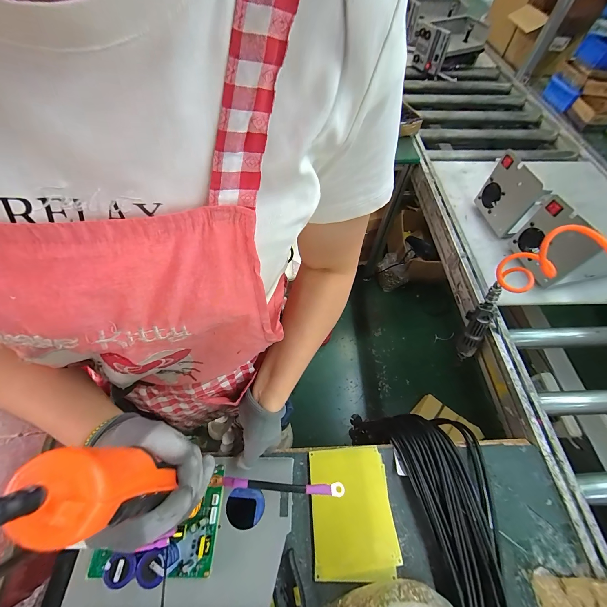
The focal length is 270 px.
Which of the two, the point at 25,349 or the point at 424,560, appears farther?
the point at 424,560

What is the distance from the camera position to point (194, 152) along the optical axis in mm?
148

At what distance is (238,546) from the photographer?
1.197 ft

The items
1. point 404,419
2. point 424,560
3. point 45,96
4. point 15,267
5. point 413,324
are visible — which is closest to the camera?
point 45,96

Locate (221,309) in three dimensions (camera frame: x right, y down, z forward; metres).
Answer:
(-0.062, 0.005, 0.205)

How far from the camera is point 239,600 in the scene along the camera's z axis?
334 mm

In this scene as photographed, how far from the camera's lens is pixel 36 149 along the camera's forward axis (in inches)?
5.31

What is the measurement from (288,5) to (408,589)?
1.786ft

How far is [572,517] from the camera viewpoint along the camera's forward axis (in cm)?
44.6

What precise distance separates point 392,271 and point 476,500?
1157 mm

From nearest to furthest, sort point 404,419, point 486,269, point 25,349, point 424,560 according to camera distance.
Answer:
point 25,349 → point 424,560 → point 404,419 → point 486,269

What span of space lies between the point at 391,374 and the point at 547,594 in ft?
2.960

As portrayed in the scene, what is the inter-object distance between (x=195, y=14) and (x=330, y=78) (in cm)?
7.0

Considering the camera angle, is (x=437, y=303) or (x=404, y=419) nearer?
(x=404, y=419)

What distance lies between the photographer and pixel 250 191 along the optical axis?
166 millimetres

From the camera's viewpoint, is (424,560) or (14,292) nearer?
(14,292)

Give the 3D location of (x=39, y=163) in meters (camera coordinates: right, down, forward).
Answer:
(-0.135, -0.071, 0.139)

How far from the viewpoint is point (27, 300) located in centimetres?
16.3

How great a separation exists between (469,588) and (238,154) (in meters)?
0.606

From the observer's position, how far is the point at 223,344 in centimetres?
25.7

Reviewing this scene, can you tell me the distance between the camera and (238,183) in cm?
16.5

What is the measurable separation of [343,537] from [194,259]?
0.489 metres

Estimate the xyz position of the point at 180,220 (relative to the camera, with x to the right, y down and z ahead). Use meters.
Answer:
(-0.074, -0.050, 0.163)
